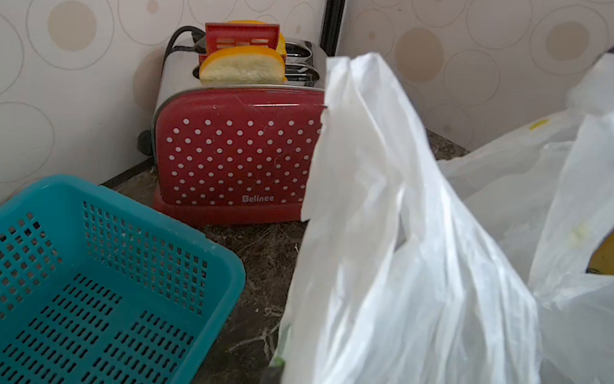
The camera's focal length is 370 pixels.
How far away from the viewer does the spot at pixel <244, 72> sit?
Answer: Roughly 0.42 m from the viewpoint.
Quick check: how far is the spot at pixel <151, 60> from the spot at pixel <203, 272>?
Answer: They're about 0.34 m apart.
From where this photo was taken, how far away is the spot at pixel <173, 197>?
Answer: Somewhere near 0.48 m.
